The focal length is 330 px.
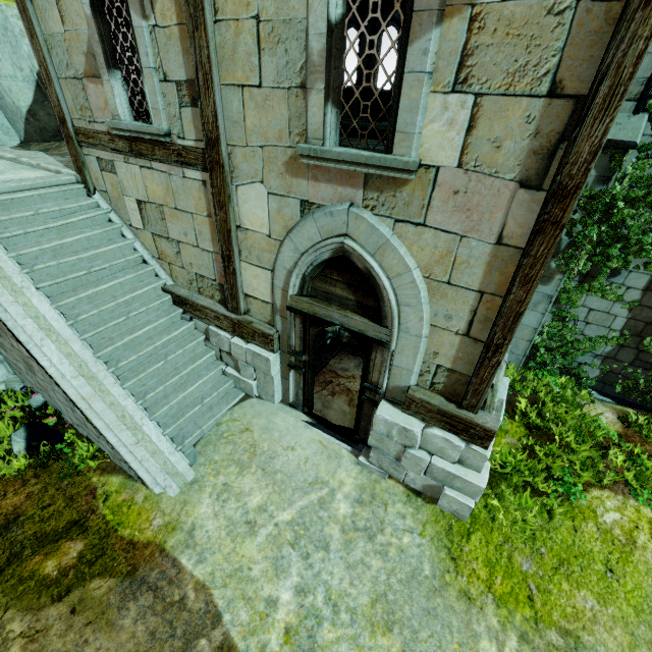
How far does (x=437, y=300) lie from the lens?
13.2ft

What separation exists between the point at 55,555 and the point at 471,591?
18.8 ft

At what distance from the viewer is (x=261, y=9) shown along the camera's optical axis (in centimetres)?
350

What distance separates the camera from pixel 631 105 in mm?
5312

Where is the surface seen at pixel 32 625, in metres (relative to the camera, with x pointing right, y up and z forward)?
(-3.54, -3.61, 3.93)

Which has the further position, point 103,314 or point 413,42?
point 103,314

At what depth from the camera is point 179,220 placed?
588cm

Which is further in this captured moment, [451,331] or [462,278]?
[451,331]

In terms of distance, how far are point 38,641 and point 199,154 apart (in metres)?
6.51

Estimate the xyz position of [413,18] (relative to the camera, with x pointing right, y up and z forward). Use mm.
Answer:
(765, 2696, 2861)

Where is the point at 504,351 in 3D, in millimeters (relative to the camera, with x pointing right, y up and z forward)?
(2076, -302, 3785)

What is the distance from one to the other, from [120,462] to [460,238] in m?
6.12

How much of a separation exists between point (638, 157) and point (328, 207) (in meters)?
5.71

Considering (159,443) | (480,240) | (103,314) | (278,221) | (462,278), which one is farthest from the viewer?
(103,314)

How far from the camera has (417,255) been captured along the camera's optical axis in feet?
12.8

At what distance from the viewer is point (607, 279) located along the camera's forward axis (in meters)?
6.62

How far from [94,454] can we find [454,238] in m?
6.69

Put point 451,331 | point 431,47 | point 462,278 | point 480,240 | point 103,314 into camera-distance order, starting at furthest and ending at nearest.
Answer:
point 103,314, point 451,331, point 462,278, point 480,240, point 431,47

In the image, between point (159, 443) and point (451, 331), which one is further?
point (159, 443)

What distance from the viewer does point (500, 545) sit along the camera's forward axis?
4809mm

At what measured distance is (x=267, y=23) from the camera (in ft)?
11.6

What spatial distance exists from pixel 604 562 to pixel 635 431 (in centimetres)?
296

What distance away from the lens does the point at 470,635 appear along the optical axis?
404 cm
